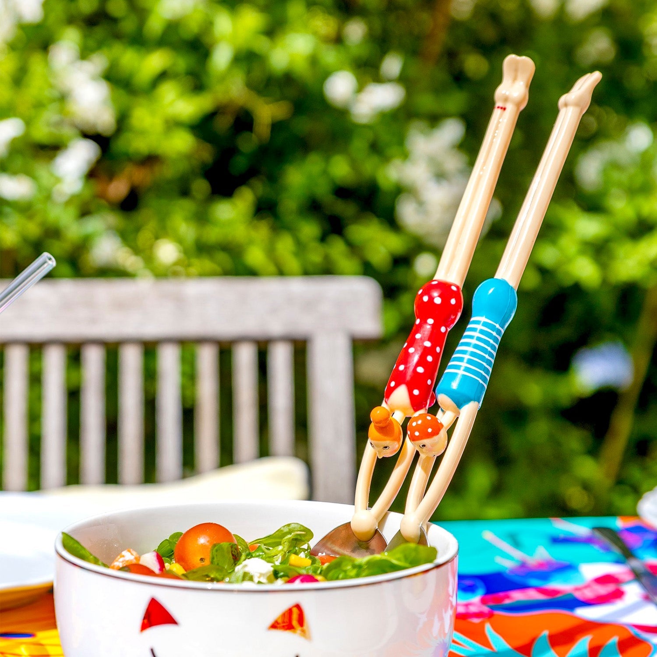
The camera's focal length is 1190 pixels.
I'd like the distance from the camera to the bowl rim seen at [245, 585]. Give it in metres. Use a full sentence.

The bowl rim seen at [245, 585] appears at a camera distance of 0.567 meters.

how far away is the spot at [501, 309] from the camera in this shot
Give it in metres. Use a full sentence.

The spot at [501, 309] has a depth from the camera of 0.633 meters.

What is the depth value of the swimmer-shaped salad server seen at [431, 326]? Give it in metres. Use a full sentence.

The swimmer-shaped salad server seen at [431, 326] is at a depth of 0.642 meters.

If you measured from the camera, would the spot at [43, 522] or the spot at [220, 560] be closer? Use a full sentence.

Depth-wise, of the spot at [43, 522] and the spot at [220, 560], the nearer is the spot at [220, 560].

the depth at the cherry tomato seen at [199, 544]? Give it in metres. Use a full sentence.

The cherry tomato seen at [199, 544] has a depth from the camera of 0.643 meters.

Estimate how far from the lens the spot at [196, 549] is. Give it in metres. Use a full sentence.

The spot at [196, 549] lies at roughly 0.641 meters from the camera.

